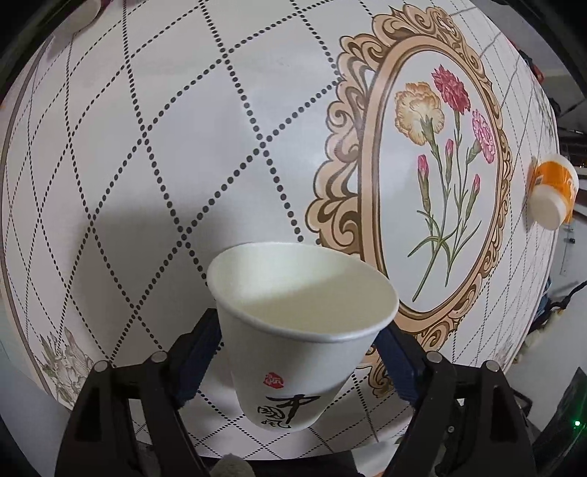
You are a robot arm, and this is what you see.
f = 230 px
Question: How far away from the viewer does point (x=377, y=166) sit in mm? Return JSON.
Answer: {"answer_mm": 101}

Question: From the camera's viewpoint, is point (x=290, y=76) closer in than point (x=230, y=384)? Return JSON.
Answer: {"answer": true}

Question: whether point (x=272, y=151) is farther from the viewer than point (x=327, y=347)
Return JSON.
Answer: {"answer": true}

Question: Is point (x=199, y=420) less than 64 mm out from the lens? Return JSON.
Answer: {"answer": false}

Question: How far does point (x=377, y=166) sit from point (x=290, y=76) in mm? Return JSON.
Answer: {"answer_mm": 61}

Question: distance from camera to point (x=182, y=141) in mm? Return JSON.
Answer: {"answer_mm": 83}

